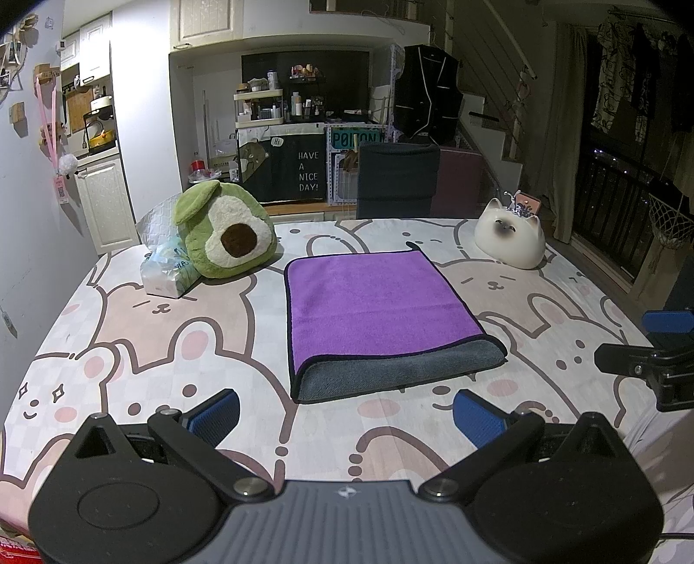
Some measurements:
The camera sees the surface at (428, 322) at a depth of 471 millimeters.
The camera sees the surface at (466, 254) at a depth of 650 millimeters.
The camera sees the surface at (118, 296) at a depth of 511 millimeters.
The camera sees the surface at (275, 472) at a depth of 291 millimeters.
